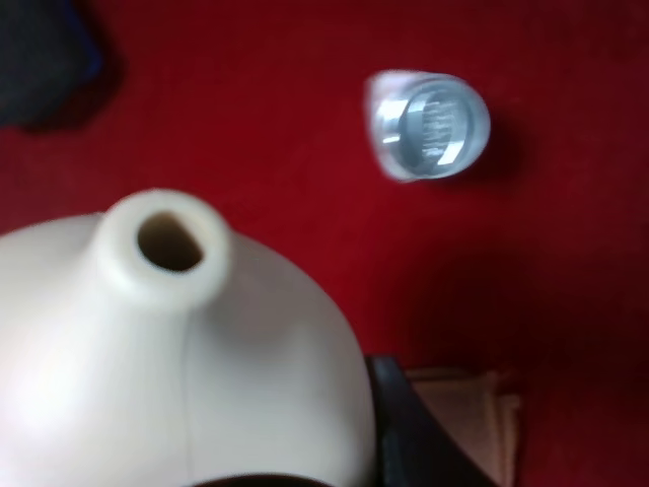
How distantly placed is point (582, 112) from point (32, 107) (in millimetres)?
234

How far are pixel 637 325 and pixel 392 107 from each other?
7.49 inches

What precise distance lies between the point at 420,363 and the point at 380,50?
0.15 m

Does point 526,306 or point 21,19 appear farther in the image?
point 526,306

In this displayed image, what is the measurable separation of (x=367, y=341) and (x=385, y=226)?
2.32 inches

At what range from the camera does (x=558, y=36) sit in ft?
0.88

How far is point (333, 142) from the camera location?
0.28 meters

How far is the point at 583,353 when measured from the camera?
307 millimetres

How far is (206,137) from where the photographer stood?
277 millimetres

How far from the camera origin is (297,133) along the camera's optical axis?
0.28m

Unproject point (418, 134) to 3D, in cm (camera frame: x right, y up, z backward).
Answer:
(3.0, 3.6, -19.3)

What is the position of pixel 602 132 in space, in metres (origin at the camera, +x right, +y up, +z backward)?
(0.127, 0.052, -0.279)

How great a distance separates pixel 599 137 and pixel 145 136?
0.20m

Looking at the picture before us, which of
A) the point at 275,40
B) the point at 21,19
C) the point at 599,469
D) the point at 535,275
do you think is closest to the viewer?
the point at 21,19

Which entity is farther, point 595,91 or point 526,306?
point 526,306

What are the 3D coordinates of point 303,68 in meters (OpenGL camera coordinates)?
(-0.008, 0.079, -0.270)

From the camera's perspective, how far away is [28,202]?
284mm

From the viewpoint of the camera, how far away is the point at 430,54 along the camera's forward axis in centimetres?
26.9

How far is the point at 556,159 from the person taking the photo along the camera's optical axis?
281 millimetres

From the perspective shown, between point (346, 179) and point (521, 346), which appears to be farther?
point (521, 346)

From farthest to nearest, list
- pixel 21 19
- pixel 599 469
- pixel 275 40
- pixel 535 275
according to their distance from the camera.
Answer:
pixel 599 469 > pixel 535 275 > pixel 275 40 > pixel 21 19

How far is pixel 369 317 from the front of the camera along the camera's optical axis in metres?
0.30

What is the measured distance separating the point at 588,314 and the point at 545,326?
2.2 centimetres
